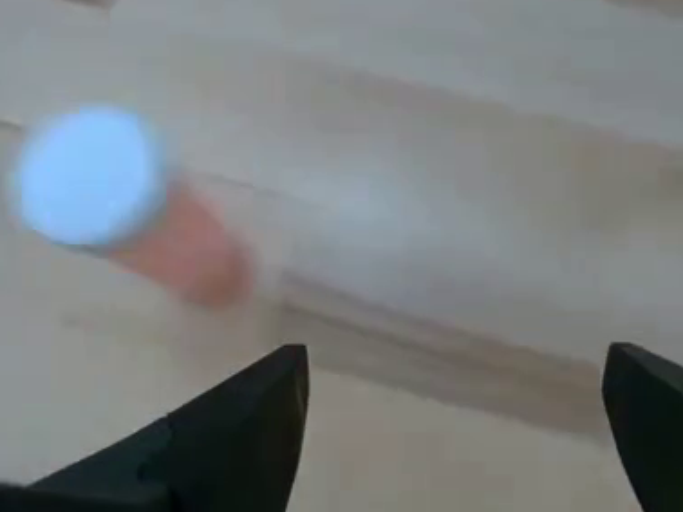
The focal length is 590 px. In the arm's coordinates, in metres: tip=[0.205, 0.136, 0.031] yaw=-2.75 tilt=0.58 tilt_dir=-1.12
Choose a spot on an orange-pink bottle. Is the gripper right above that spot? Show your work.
Orange-pink bottle: pixel (129, 207)
Where the gripper would land: (452, 381)
Error right in the picture: about -0.060 m
Error up in the picture: about 0.028 m
Picture right, in the arm's axes = (cos(yaw), sin(yaw)) = (cos(-2.75), sin(-2.75)) = (-0.924, -0.382)
Picture up, in the arm's axes = (-sin(yaw), cos(yaw)) = (0.382, -0.924)
Move = error right * picture right + error up * picture up = -0.060 * (-0.924, -0.382) + 0.028 * (0.382, -0.924) = (0.066, -0.003) m
Goal = tip + move = (0.205, 0.136) + (0.066, -0.003) = (0.271, 0.133) m
Distance to move = sqrt(0.066^2 + (-0.003)^2) = 0.066 m
Lined up (within 0.02 m)? 0.066 >= 0.02, so no
